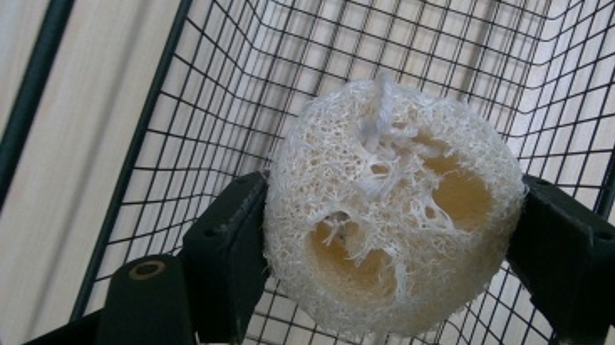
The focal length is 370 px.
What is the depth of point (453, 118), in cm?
8.0
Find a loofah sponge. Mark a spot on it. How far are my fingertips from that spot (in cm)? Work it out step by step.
Where the fingertips would meet: pixel (386, 196), depth ≈ 11.4 cm
Loofah sponge: pixel (397, 190), depth ≈ 7.8 cm
Ahead = object depth − fingertip depth = 7.8 − 11.4 = -3.6 cm
Right of the fingertips ≈ -0.1 cm
Down from the fingertips ≈ -0.4 cm
Total distance = √(ahead² + right² + down²) = √((-3.6)² + (-0.1)² + (-0.4)²) = 3.6 cm
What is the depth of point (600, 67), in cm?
19.6
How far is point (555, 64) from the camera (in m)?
0.194
